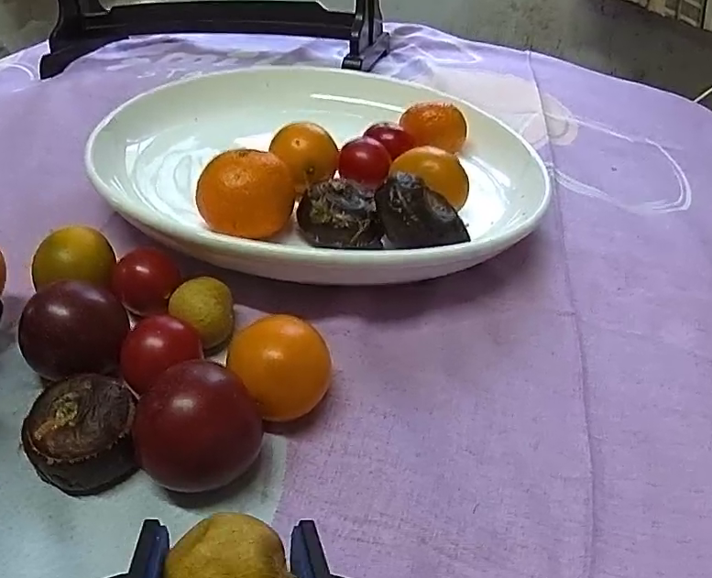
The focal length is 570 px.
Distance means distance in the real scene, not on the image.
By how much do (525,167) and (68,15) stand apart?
532 millimetres

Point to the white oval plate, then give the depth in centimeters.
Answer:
(154,137), 33.1 centimeters

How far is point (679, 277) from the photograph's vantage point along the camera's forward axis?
0.282 m

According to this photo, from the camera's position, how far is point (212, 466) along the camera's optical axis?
144 millimetres

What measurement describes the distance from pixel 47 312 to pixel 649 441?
0.228 metres

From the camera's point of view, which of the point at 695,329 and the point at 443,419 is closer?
the point at 443,419

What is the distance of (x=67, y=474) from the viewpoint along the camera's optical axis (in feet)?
0.485

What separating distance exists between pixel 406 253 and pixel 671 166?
315 millimetres

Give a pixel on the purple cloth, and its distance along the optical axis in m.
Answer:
[640, 367], 0.224 m

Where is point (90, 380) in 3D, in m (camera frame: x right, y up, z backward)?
(-0.086, -0.028, -0.167)

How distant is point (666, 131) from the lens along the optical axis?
0.460m

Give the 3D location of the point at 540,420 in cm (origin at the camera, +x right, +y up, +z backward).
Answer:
(6.9, -4.5, -19.7)

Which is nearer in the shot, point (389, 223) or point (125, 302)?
point (125, 302)

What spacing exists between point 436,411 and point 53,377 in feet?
0.450

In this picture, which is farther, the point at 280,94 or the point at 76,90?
the point at 76,90

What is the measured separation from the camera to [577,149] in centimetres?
39.4

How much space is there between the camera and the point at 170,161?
1.057ft

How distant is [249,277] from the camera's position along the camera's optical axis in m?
0.245

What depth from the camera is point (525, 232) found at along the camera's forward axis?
0.802 feet
